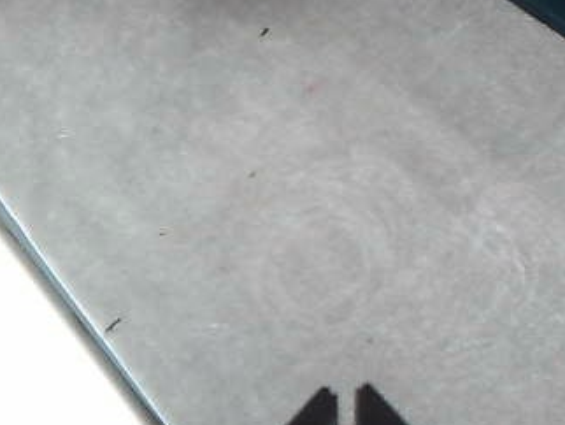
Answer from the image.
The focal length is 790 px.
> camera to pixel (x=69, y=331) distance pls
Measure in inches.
14.3
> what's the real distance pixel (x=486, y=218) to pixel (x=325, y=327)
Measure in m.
0.080
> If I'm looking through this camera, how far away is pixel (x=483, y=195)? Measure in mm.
324
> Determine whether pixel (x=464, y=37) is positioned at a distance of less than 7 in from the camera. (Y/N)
N.
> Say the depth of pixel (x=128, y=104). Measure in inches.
15.9
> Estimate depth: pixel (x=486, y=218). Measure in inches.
12.6
